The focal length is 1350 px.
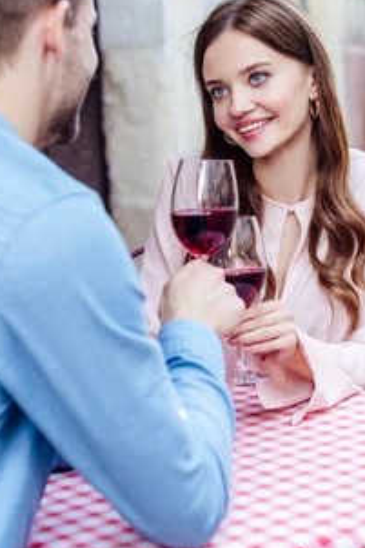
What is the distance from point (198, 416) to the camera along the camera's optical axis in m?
1.59

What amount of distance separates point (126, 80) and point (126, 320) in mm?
4124

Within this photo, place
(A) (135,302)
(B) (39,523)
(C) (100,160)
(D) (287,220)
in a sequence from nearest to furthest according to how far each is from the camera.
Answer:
(A) (135,302), (B) (39,523), (D) (287,220), (C) (100,160)

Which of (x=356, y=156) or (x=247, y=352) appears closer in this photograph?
(x=247, y=352)

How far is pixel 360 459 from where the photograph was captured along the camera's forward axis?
1868 millimetres

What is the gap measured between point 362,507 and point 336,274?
101cm

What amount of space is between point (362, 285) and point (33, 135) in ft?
3.72

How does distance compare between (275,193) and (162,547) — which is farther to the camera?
(275,193)

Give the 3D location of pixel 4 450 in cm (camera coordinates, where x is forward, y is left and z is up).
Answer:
(154, 20, -20)

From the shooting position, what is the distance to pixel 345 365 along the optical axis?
2.44 meters

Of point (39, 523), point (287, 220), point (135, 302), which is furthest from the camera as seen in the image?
point (287, 220)

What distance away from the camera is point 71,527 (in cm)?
173

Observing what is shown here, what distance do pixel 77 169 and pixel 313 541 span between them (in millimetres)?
3904

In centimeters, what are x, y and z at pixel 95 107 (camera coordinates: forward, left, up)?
(559, 36, 69)

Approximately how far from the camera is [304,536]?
5.21 ft

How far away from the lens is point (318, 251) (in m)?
2.69

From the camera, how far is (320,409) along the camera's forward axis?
2.16 meters

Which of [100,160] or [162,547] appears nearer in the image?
[162,547]

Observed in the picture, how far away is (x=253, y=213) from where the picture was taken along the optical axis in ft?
9.38

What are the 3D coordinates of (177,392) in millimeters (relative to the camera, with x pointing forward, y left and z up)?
(1595, 6, -139)

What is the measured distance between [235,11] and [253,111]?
0.74ft

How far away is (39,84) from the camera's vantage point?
162 centimetres

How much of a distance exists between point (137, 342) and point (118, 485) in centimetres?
16
